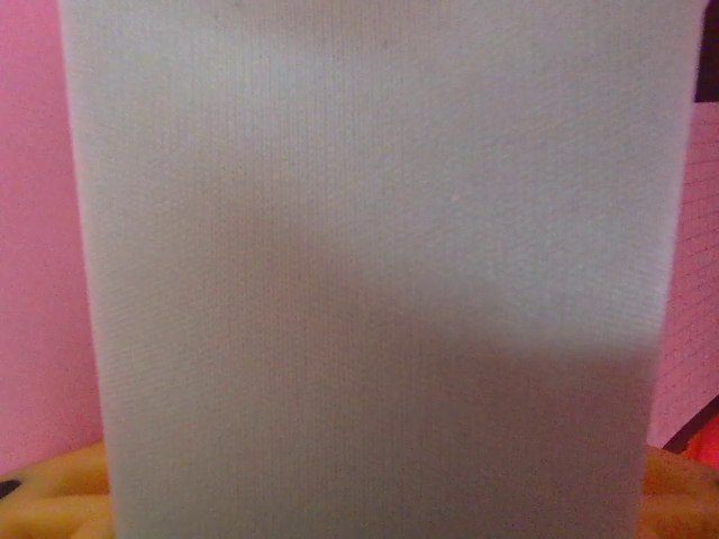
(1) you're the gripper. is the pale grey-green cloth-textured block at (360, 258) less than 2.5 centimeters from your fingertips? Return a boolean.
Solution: false
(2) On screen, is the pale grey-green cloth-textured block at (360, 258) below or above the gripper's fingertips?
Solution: above
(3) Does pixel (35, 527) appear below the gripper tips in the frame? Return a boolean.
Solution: true
